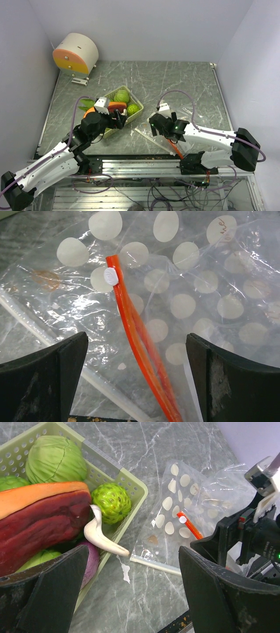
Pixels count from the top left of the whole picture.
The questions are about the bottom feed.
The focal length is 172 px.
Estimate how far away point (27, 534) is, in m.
0.194
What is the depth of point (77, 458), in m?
0.268
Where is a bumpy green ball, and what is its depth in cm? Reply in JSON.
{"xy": [111, 502], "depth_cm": 28.1}
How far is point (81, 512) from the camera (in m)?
0.252
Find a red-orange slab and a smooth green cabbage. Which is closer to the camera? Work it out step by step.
Red-orange slab: at (41, 516), depth ≈ 20.7 cm
Smooth green cabbage: at (56, 459), depth ≈ 24.7 cm
Comparison: 20.7 < 24.7
Closer: red-orange slab
